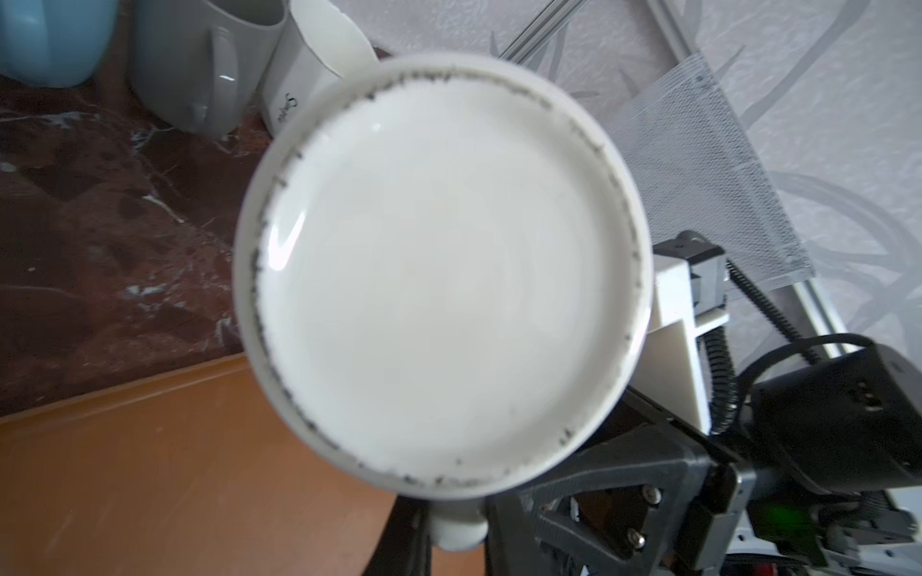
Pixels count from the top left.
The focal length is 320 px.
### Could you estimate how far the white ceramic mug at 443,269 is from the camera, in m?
0.058 meters.

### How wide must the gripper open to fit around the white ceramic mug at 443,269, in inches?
2.8 inches.

